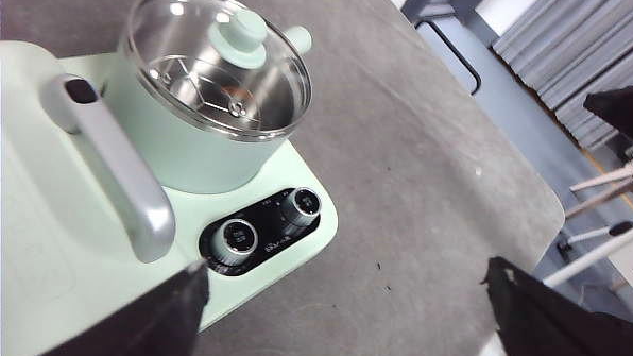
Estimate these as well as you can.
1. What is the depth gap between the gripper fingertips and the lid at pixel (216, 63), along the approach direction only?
11.1 in or so.
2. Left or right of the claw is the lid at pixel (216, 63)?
Left, I think.
